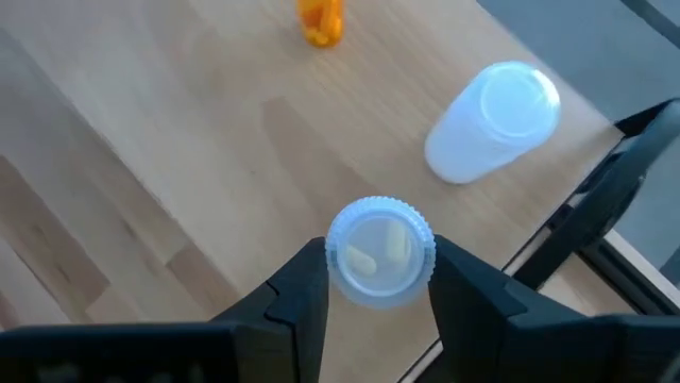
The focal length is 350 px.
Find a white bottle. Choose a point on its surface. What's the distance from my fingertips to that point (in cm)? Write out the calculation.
Where the fingertips would meet: pixel (379, 250), depth ~ 10.9 cm
White bottle: pixel (499, 120), depth ~ 11.6 cm
Ahead = object depth - fingertip depth = 11.6 - 10.9 = 0.7 cm
Right of the fingertips ~ 4.1 cm
Down from the fingertips ~ -4.3 cm
Distance = sqrt(ahead**2 + right**2 + down**2) = sqrt(0.7**2 + 4.1**2 + (-4.3)**2) = 6.0 cm
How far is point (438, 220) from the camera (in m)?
0.170
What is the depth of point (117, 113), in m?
0.174
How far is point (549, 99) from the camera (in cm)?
11.4
